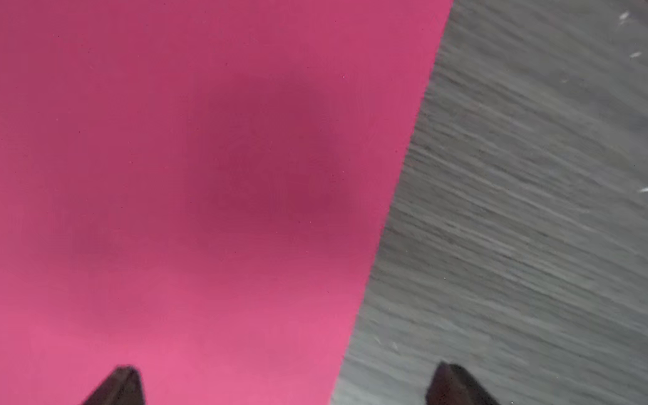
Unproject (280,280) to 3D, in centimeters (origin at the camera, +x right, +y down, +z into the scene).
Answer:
(-1.4, 2.2, 13.1)

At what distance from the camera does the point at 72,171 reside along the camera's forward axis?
112mm

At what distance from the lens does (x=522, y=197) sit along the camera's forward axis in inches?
5.78

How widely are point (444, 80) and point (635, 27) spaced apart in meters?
0.069

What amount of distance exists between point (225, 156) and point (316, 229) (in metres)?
0.035

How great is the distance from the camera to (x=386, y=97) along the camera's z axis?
0.427ft

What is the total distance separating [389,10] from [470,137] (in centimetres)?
4.6

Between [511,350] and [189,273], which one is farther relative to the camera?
[511,350]

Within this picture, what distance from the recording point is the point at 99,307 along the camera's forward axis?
0.120 meters

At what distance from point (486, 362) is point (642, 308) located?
6.0cm

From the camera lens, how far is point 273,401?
13.7 cm

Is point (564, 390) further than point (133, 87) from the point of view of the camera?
Yes

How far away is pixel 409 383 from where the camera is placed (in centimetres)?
14.8

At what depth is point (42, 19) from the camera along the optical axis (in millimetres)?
103

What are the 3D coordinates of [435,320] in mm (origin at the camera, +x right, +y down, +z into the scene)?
(35, 35, 146)

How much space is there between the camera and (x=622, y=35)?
0.146m

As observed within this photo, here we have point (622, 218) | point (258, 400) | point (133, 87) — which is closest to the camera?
point (133, 87)

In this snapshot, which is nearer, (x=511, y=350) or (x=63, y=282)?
(x=63, y=282)

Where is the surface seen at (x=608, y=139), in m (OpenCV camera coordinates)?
(0.094, -0.021, 0.151)

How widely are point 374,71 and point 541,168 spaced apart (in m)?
0.064

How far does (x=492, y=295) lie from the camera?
0.150 metres

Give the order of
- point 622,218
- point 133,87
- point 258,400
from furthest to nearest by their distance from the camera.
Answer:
point 622,218 → point 258,400 → point 133,87

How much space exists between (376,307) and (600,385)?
88 mm
